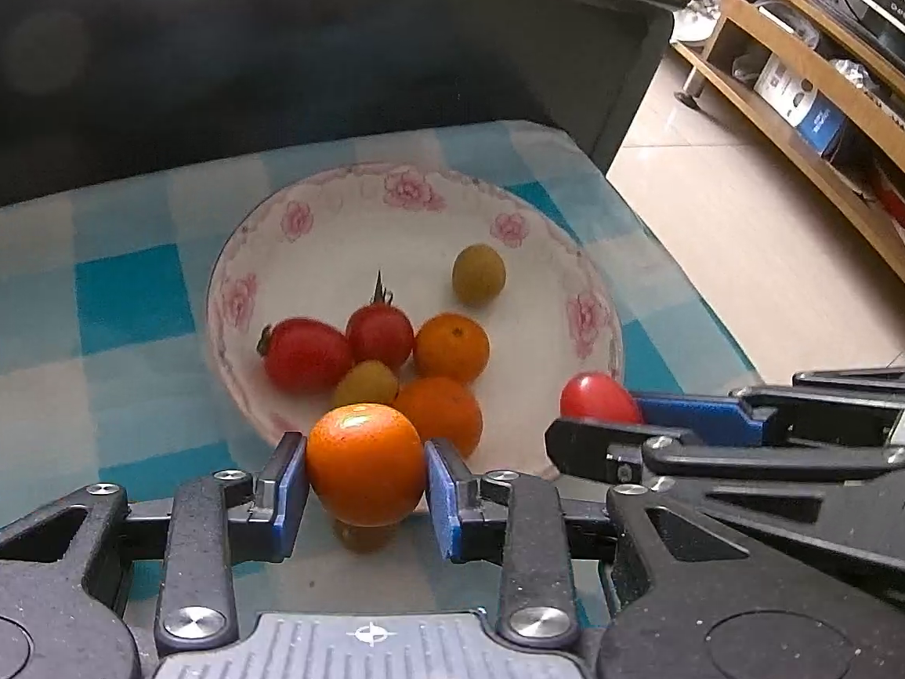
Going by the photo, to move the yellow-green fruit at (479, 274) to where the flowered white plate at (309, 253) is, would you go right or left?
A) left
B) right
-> A) left
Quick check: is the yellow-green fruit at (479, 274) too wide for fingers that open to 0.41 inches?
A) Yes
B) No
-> A) Yes
